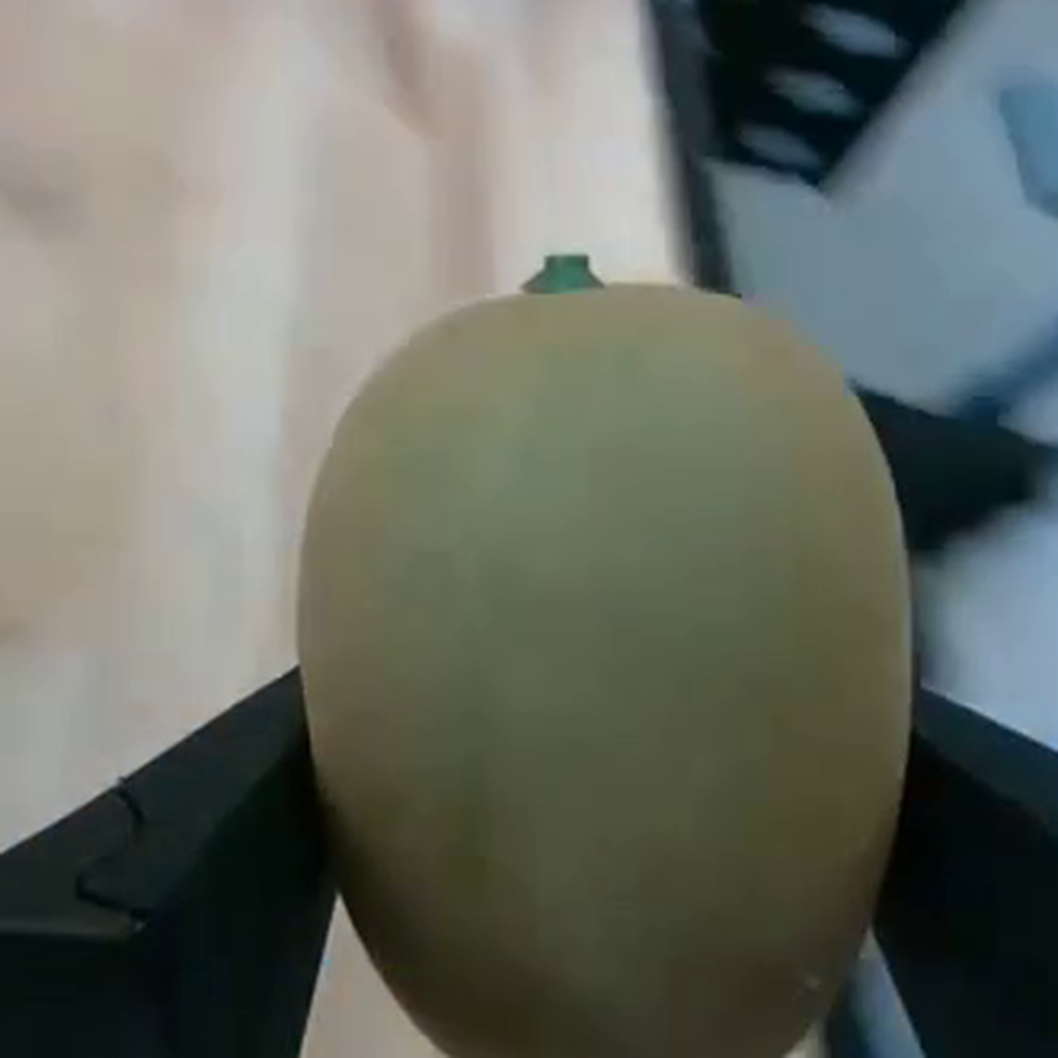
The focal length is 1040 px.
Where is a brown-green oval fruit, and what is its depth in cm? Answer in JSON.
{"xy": [608, 621], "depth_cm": 7.4}
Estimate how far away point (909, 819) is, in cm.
8.7
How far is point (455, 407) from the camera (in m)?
0.081
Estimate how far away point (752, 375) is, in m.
0.080
